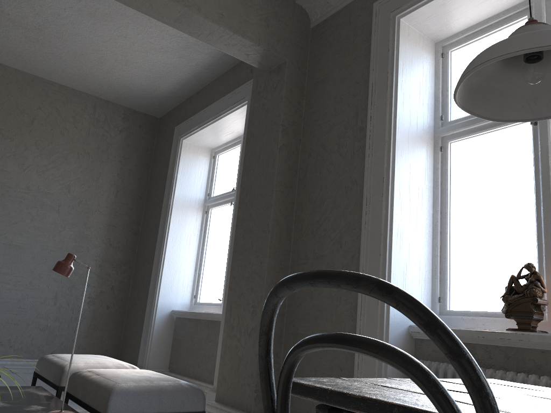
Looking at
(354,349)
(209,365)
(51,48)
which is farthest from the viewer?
(51,48)

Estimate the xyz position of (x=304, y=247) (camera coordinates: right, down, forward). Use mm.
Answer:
(59, 276, 3240)

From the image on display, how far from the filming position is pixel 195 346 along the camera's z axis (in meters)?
4.56

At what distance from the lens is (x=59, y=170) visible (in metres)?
5.32

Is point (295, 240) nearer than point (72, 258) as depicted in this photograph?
No

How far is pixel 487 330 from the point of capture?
7.46ft

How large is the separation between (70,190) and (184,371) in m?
2.42

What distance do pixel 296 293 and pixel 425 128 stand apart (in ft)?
4.46

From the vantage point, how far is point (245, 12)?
3389 millimetres

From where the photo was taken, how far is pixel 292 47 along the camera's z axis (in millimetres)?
3629

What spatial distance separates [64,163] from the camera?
17.6ft

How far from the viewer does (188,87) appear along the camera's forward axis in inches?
208

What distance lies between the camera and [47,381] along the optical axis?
11.3 feet

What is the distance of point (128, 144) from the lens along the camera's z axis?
5856mm

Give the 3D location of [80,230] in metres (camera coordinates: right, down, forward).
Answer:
(-2.43, 0.27, 5.37)

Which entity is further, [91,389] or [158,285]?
[158,285]

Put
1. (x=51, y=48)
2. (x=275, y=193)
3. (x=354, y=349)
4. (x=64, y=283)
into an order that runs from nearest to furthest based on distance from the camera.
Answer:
1. (x=354, y=349)
2. (x=275, y=193)
3. (x=51, y=48)
4. (x=64, y=283)

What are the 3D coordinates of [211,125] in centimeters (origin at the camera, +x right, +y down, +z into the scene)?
(-87, -83, 489)

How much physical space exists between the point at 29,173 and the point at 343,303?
4.00 meters

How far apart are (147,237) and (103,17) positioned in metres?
2.46

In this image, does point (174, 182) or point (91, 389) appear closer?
point (91, 389)

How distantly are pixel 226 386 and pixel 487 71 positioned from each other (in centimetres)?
272

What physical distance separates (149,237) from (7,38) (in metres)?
2.44
